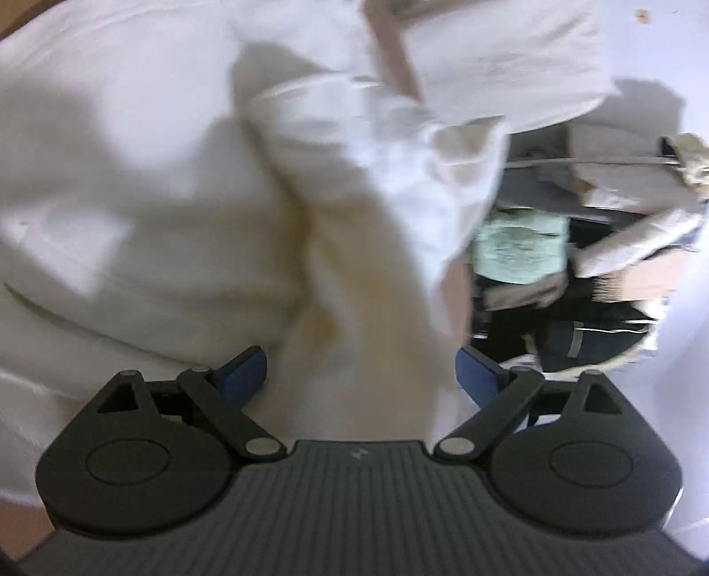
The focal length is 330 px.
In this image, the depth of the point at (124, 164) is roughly 102 millimetres.
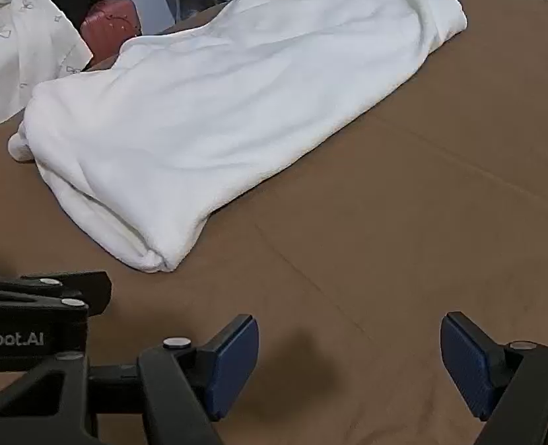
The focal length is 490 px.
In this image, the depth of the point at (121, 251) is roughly 389 millimetres.
